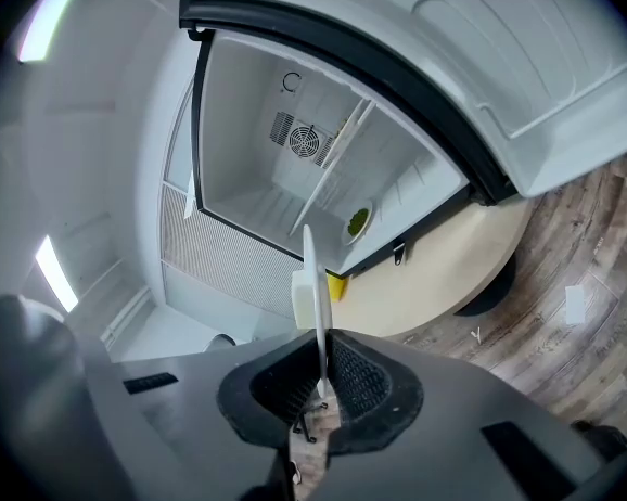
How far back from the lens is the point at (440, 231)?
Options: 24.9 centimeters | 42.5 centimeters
24.9 centimeters
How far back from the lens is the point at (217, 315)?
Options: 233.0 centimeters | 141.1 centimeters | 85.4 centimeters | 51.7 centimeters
233.0 centimeters
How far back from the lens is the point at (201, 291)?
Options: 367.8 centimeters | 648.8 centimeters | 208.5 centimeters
208.5 centimeters
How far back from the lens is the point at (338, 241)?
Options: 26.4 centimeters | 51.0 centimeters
51.0 centimeters
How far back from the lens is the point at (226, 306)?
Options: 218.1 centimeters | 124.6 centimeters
218.1 centimeters
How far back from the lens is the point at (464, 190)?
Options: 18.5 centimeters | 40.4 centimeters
18.5 centimeters
